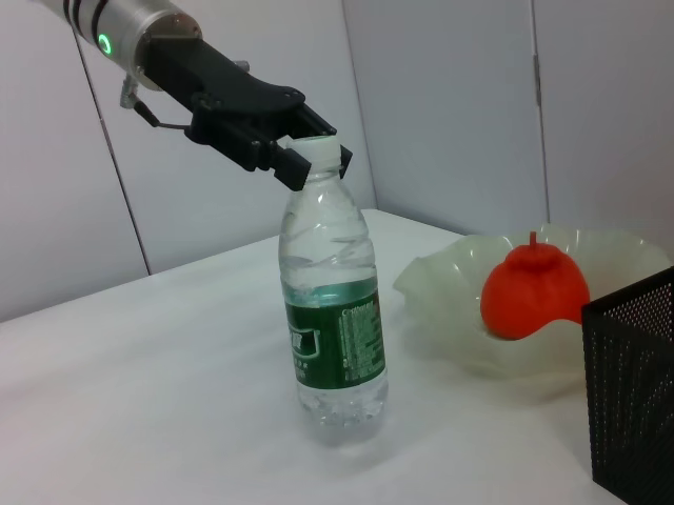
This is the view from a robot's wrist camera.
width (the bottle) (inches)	2.4
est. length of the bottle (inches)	7.5
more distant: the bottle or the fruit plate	fruit plate
